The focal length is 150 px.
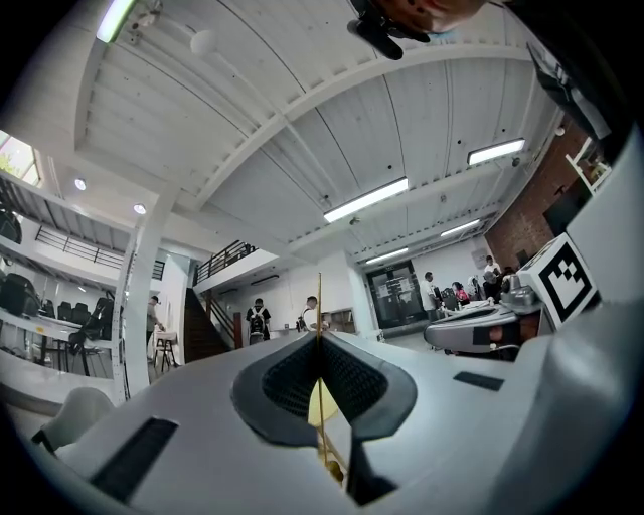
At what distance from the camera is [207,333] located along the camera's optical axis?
361.7 centimetres

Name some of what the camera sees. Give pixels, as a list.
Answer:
- spoon [319, 302]

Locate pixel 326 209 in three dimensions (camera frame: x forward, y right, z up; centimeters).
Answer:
(259.4, 12.7, 87.2)

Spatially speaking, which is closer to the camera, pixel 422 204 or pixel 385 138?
pixel 385 138

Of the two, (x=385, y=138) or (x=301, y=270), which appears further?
(x=301, y=270)

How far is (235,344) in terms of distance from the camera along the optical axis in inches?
135.71

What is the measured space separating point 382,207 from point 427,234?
7.834ft

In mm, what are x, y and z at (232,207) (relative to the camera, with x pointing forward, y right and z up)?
(2144, -1365, 814)

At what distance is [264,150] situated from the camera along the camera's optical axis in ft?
4.688

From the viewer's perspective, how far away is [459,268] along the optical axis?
4.406m

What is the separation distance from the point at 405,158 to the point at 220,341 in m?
5.879

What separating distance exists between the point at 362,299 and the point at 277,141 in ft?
14.070

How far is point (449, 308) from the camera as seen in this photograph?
8.274 ft

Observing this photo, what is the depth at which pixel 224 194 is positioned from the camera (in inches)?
73.84

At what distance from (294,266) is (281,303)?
4.258 feet

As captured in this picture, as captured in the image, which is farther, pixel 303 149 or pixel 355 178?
pixel 355 178

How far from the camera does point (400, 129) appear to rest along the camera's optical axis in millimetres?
1321

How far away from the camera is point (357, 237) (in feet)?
12.326
